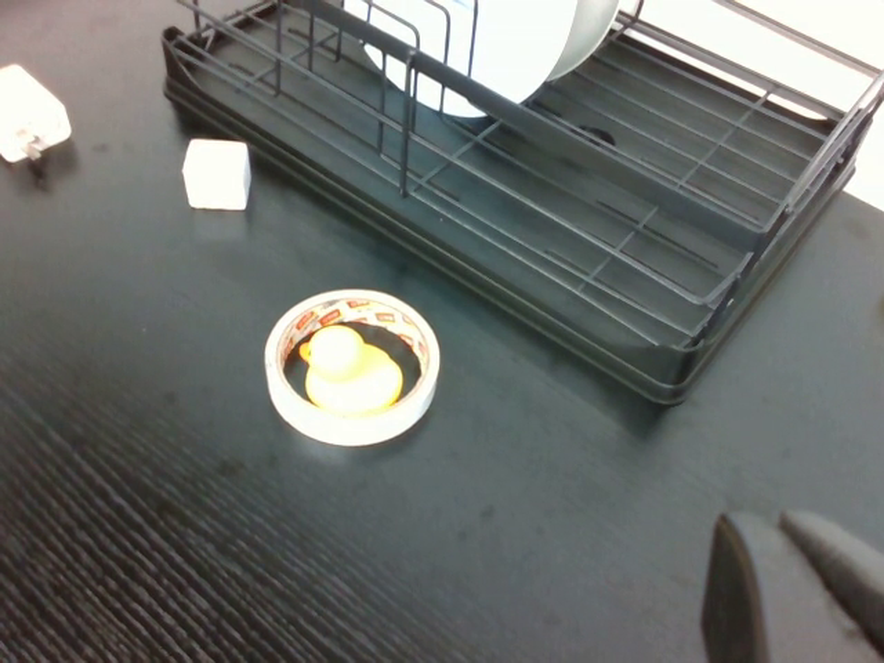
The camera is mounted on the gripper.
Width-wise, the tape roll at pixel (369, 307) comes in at 92 mm.
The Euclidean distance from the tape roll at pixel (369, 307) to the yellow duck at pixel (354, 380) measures 66 mm.
